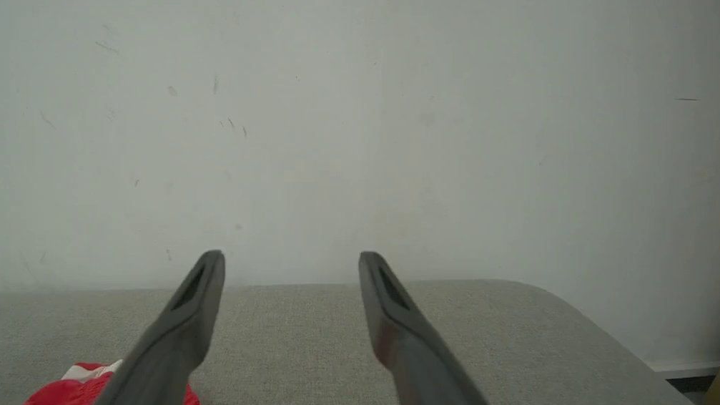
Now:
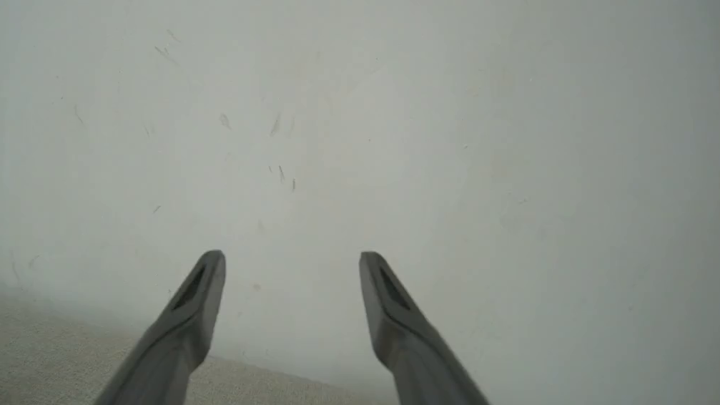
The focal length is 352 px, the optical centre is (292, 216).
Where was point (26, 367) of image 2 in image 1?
[70, 318]
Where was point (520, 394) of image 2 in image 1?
[469, 257]
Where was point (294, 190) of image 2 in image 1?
[246, 136]
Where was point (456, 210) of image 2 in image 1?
[379, 119]
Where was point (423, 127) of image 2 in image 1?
[336, 56]
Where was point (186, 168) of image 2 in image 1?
[151, 141]
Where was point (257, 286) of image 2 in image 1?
[238, 225]
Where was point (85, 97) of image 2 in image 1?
[47, 101]
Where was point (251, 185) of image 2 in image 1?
[210, 141]
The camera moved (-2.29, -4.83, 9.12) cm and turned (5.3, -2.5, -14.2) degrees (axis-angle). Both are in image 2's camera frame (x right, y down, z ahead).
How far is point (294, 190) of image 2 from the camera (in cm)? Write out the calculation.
In image 1: (246, 136)
Lens distortion: small
With the camera's turn undone = (246, 136) rotated by (-5.3, 2.5, 14.2) degrees = (279, 163)
Disparity in y = 163 - 190 = -27 px
Pixels from centre = 163 - 216 = -53 px
Depth = (focal length * move down - pixels from centre * move ahead) / disparity = (352 * (-4.83) - (-53) * 9.12) / (-27) = (-1700.16 - (-483.36)) / (-27) = -1216.8 / (-27) = 45.1 cm
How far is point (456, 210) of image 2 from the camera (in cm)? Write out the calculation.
In image 1: (379, 119)
Lens distortion: small
With the camera's turn undone = (379, 119) rotated by (-5.3, 2.5, 14.2) degrees = (411, 178)
Disparity in x = 411 - 456 = -45 px
Pixels from centre = 411 - 292 = 119 px
Depth = (focal length * move right - pixels from centre * move ahead) / disparity = (352 * (-2.29) - 119 * 9.12) / (-45) = (-806.08 - 1085.28) / (-45) = -1891.36 / (-45) = 42.0 cm
